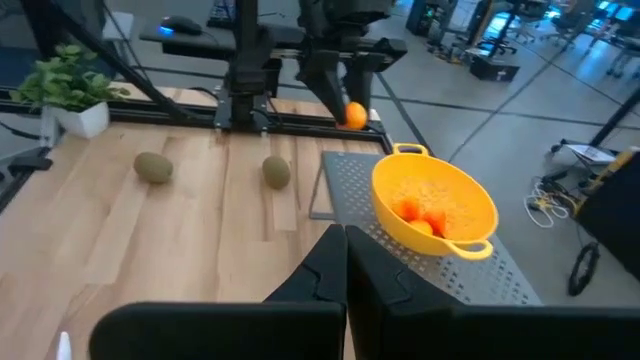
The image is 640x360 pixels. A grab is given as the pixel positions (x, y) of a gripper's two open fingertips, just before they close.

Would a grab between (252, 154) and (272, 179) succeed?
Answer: No

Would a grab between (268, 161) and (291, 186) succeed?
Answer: Yes

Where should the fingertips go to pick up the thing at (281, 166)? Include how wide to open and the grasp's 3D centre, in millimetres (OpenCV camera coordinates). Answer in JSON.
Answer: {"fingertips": [[254, 175], [296, 176]], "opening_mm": 88, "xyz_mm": [-86, -12, 672]}

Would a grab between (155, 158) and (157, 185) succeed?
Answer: Yes

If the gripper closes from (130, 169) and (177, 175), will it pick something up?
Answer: Yes

